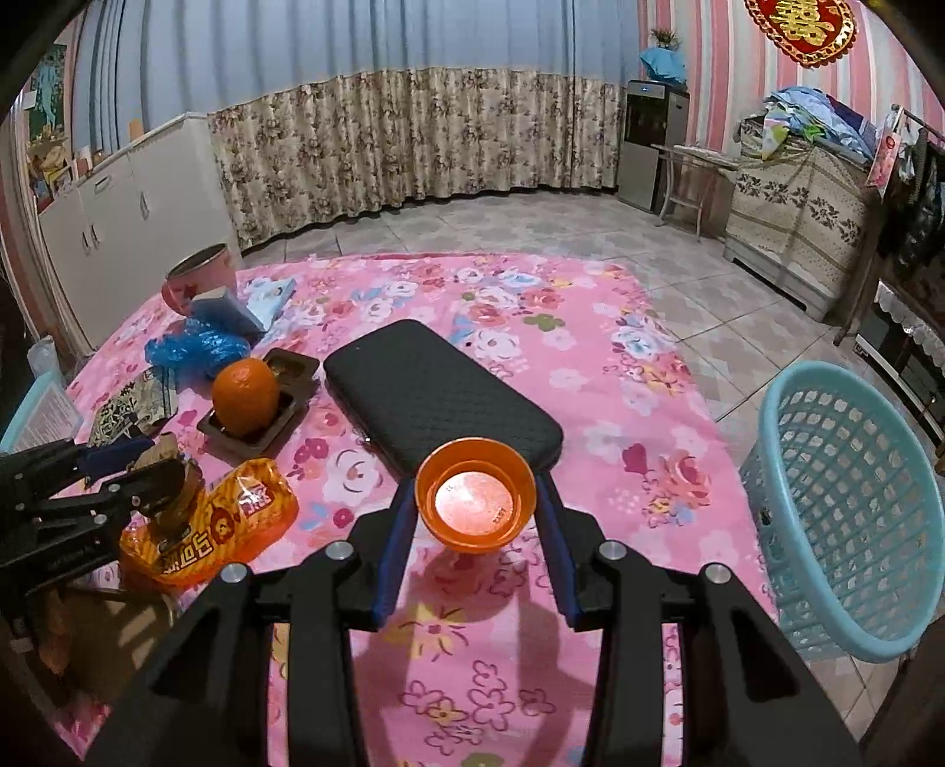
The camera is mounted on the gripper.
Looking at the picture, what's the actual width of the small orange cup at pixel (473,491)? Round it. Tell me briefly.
Around 4 cm across.
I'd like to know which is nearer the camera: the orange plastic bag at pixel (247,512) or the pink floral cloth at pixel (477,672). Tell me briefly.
The pink floral cloth is closest.
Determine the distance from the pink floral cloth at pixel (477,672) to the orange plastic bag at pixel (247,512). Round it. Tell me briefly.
Around 14 cm, point to point.
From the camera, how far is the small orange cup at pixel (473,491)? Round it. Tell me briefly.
About 12 cm.
